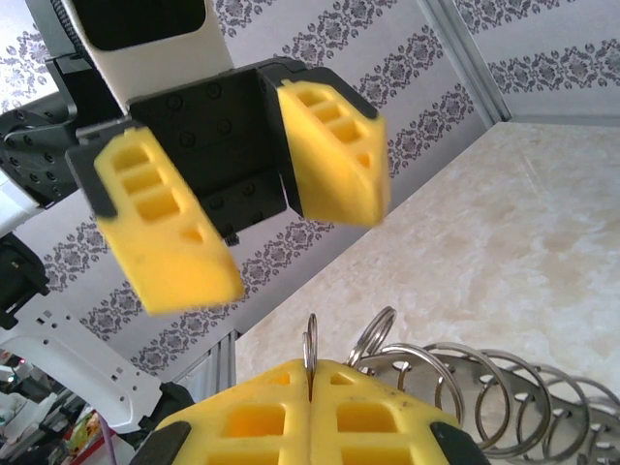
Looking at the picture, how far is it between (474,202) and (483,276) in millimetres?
173

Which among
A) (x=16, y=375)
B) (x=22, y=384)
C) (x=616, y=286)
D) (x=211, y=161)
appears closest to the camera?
(x=211, y=161)

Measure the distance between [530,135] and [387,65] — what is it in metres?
0.293

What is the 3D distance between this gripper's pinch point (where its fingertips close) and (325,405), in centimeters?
2.4

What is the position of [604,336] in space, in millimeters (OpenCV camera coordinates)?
(263, 90, 337)

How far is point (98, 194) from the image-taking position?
0.349 ft

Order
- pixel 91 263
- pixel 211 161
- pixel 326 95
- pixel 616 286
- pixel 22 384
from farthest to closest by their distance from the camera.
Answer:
pixel 22 384, pixel 91 263, pixel 616 286, pixel 211 161, pixel 326 95

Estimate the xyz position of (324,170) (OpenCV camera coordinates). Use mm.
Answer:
(5, -24, 135)

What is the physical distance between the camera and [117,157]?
117 mm

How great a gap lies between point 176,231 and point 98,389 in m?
0.434

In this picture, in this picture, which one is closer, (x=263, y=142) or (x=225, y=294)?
(x=225, y=294)

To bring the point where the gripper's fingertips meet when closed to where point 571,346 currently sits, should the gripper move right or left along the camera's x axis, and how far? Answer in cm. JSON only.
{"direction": "right", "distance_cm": 24.1}

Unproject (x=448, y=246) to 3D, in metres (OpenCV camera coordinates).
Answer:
(0.209, 0.015, 0.577)

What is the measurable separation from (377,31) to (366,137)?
69.5cm

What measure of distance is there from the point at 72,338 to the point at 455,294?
1.518 feet

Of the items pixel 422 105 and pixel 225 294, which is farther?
pixel 422 105

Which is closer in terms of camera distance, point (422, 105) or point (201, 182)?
point (201, 182)

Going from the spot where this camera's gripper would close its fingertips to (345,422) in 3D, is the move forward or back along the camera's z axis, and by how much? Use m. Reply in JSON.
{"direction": "back", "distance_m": 0.022}

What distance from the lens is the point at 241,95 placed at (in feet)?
0.512

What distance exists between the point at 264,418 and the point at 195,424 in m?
0.014

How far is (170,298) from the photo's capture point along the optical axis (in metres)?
0.105

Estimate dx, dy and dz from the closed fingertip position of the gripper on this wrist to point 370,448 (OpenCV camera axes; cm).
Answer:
(0.9, -0.3, -3.5)

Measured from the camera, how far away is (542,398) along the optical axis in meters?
0.301

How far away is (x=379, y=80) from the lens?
2.441 ft

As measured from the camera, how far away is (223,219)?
0.173m

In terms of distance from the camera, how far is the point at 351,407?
71mm

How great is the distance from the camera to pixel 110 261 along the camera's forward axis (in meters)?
0.745
